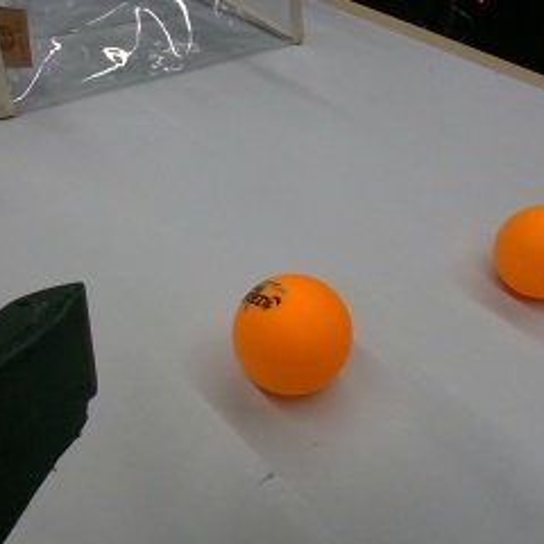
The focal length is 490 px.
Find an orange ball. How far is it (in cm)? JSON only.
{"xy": [291, 320], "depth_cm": 14.8}
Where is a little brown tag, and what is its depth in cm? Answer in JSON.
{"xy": [7, 32], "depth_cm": 27.5}
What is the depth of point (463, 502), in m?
0.151
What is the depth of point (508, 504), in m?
0.152
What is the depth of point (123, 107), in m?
0.309
